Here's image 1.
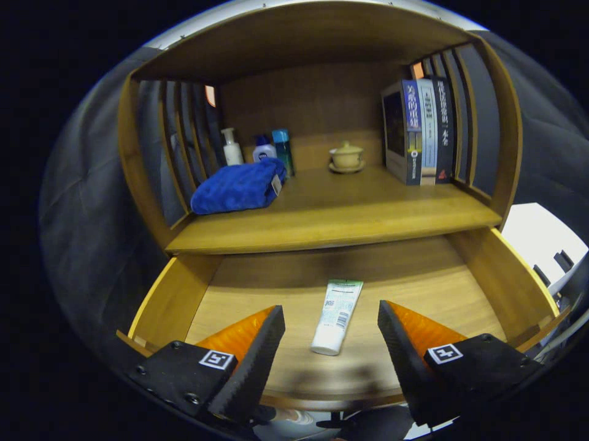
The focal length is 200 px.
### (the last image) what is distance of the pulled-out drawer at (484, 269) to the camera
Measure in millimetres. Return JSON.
{"value_mm": 205}

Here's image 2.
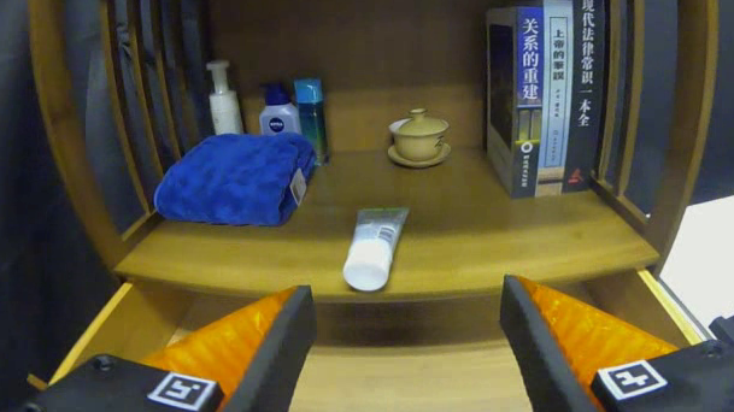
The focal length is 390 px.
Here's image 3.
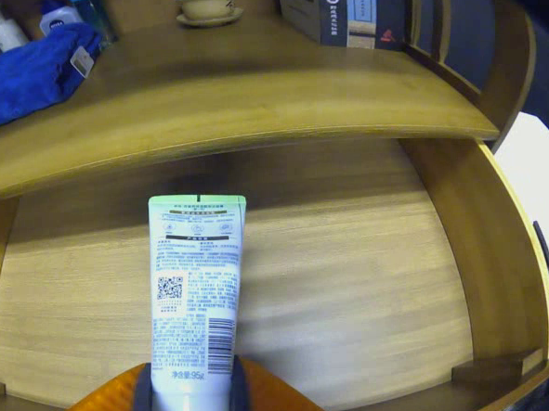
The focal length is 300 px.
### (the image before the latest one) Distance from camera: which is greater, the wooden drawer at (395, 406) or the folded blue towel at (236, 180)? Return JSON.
{"value": "folded blue towel"}

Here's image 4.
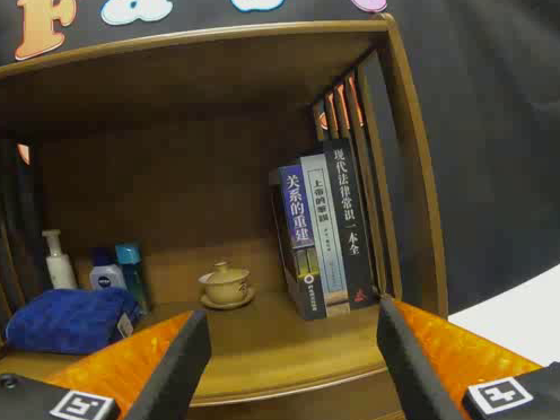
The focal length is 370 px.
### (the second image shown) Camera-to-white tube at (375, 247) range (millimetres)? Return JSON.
{"value_mm": 339}

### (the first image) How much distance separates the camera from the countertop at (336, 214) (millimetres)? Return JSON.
{"value_mm": 297}

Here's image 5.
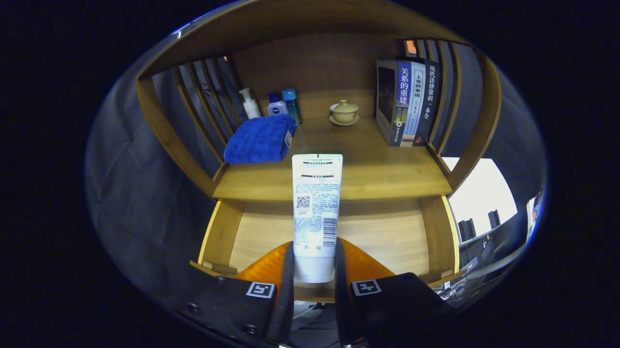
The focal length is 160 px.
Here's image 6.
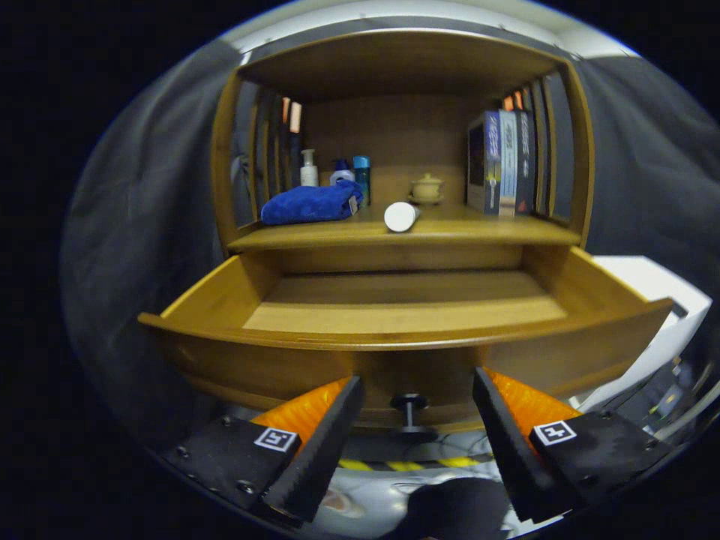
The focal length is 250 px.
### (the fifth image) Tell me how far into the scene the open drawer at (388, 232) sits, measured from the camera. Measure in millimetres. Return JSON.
{"value_mm": 324}

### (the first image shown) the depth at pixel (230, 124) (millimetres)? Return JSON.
{"value_mm": 491}

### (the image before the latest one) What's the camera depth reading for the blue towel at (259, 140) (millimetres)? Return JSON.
{"value_mm": 354}

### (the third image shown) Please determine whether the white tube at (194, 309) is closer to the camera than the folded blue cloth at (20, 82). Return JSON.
{"value": true}

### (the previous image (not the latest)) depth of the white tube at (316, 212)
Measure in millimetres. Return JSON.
{"value_mm": 119}

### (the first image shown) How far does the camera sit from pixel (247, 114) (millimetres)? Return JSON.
{"value_mm": 473}

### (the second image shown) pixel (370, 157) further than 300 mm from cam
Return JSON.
{"value": true}

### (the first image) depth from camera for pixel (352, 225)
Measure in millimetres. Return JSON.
{"value_mm": 264}

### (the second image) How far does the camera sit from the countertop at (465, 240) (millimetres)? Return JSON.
{"value_mm": 365}

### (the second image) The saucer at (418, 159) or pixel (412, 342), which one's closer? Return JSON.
{"value": "pixel (412, 342)"}

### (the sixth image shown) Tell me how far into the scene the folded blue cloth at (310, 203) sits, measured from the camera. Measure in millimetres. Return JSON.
{"value_mm": 399}

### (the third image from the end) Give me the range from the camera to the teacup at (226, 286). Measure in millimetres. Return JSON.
{"value_mm": 579}

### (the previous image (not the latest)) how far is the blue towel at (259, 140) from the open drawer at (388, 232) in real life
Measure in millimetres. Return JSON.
{"value_mm": 393}

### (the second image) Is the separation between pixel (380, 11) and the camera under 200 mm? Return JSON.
{"value": false}

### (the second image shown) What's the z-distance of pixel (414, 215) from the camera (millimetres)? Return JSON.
{"value_mm": 421}

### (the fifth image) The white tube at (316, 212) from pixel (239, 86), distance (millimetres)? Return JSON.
{"value_mm": 521}

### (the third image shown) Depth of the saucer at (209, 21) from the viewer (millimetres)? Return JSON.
{"value_mm": 323}

